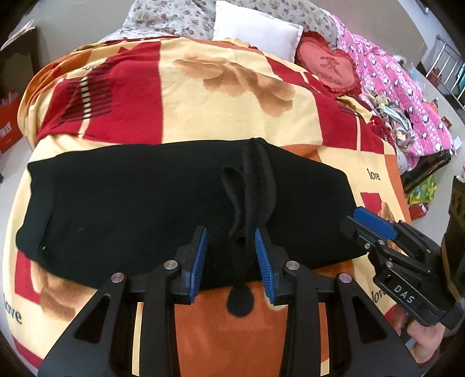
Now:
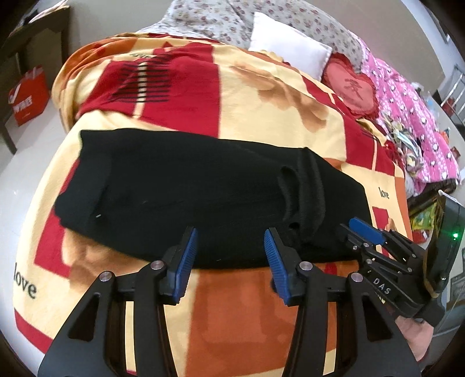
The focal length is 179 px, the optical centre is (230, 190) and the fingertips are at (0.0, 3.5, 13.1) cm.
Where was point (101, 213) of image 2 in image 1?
[46, 245]
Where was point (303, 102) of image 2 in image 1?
[261, 84]
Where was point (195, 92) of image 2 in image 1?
[136, 96]
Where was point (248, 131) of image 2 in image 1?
[195, 129]
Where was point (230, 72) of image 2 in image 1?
[171, 67]
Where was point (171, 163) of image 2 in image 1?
[103, 183]
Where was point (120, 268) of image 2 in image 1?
[75, 293]
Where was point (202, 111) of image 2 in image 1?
[145, 116]
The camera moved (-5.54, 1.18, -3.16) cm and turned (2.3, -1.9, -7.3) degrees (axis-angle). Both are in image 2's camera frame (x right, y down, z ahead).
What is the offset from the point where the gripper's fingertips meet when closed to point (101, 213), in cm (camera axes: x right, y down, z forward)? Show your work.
Match in image 1: (46, 245)
Lens distortion: too large to triangulate
Estimated depth ≈ 12.4 cm
Right of the camera ≈ -11.1 cm
Down from the camera ≈ 2.0 cm
Offset = (right, down, depth) - fingertips = (-11.1, 2.0, 12.4) - (0.0, 3.5, 13.1) = (-11.1, -1.5, -0.7) cm
Between the fingers? no
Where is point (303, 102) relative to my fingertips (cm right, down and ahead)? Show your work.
Match in image 1: (261, 84)
Lens distortion: too large to triangulate
Estimated depth ≈ 26.9 cm
Right of the camera ≈ 12.9 cm
Down from the camera ≈ -15.3 cm
Offset = (right, down, depth) - fingertips = (12.9, -15.3, 26.9) - (0.0, 3.5, 13.1) = (12.9, -18.8, 13.8) cm
Between the fingers? no
